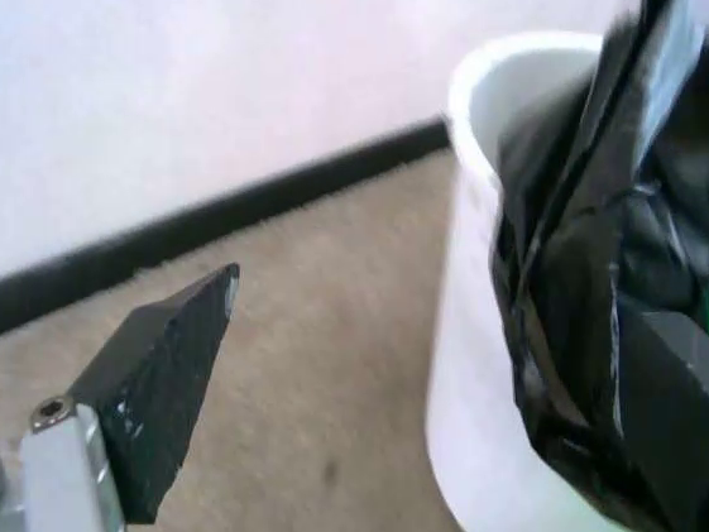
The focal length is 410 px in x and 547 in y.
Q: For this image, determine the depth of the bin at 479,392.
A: ~294 millimeters
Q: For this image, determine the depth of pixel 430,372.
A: ~479 millimeters
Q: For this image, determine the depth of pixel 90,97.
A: ~427 millimeters
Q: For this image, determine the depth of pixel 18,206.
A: ~435 millimeters
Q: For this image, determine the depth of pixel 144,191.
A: ~502 millimeters
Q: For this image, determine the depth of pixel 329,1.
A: ~523 millimeters
